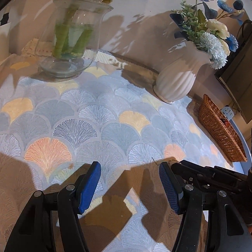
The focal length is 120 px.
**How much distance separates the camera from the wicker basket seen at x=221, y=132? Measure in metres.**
Approx. 0.294 m.

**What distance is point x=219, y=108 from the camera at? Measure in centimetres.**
Approx. 60.4 cm.

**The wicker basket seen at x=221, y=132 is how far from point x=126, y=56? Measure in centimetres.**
Approx. 37.8 cm.

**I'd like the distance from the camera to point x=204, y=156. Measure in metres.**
Approx. 0.237 m.

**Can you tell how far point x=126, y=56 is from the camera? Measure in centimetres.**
Approx. 31.4 cm.

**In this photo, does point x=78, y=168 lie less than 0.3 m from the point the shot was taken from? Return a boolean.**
True

